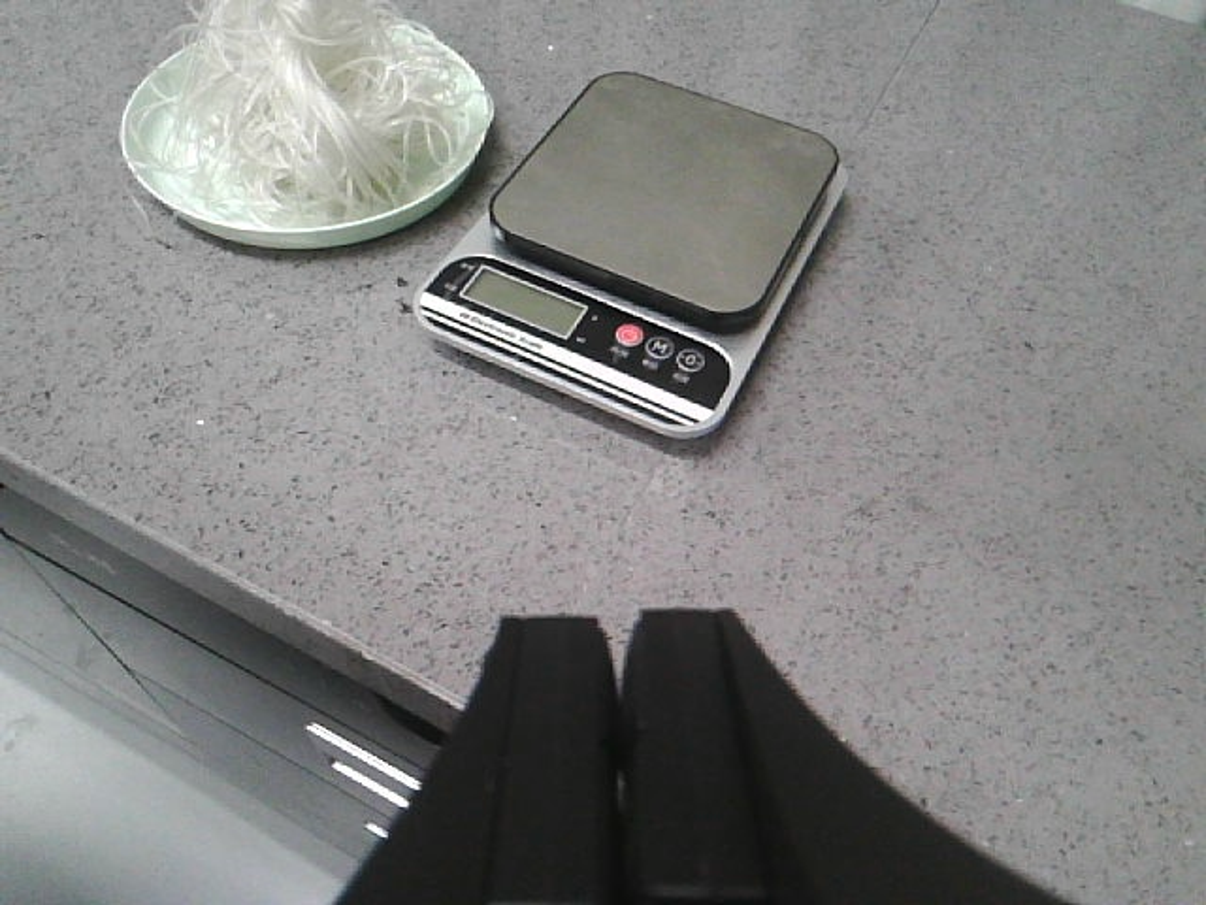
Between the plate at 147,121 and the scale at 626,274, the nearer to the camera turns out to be the scale.
